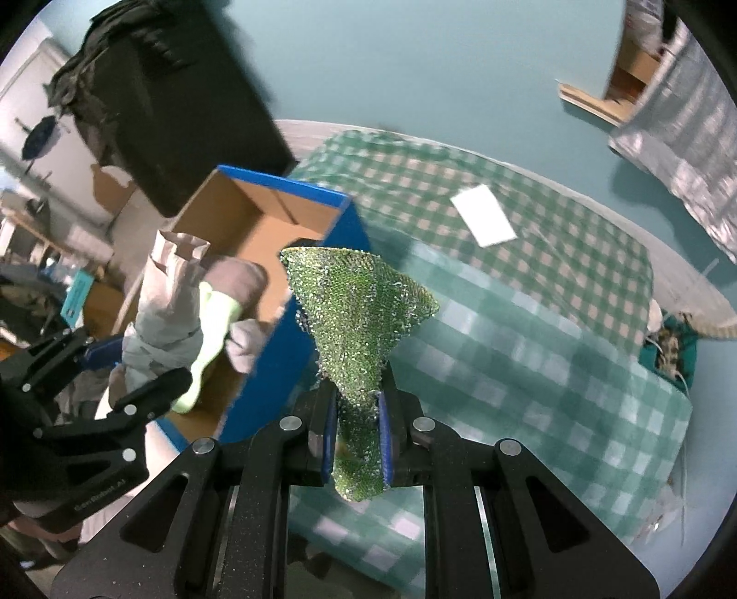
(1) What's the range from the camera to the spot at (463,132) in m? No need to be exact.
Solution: 0.68m
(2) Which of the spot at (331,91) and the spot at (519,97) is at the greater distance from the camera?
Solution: The spot at (331,91)
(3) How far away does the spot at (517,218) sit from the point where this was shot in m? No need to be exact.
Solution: 0.67m
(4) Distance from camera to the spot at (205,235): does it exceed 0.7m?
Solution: No
